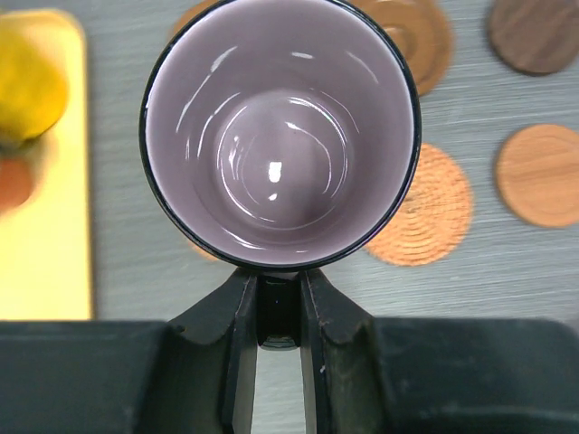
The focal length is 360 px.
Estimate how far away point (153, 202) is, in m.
0.306
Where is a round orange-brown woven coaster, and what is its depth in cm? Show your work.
Pixel: (431, 223)
Endpoints: (402, 265), (457, 165)
Apparent span = sqrt((457 - 402)^2 + (265 - 165)^2) = 114 px
Real span ≈ 9.9 cm
Depth = focal length * real span / apparent span = 360 * 9.9 / 114 = 31.3 cm
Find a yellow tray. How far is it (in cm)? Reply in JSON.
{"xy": [45, 237], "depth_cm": 29.9}
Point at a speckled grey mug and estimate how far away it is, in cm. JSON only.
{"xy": [280, 112], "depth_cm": 14.6}
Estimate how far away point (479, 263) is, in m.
0.299
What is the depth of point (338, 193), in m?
0.147
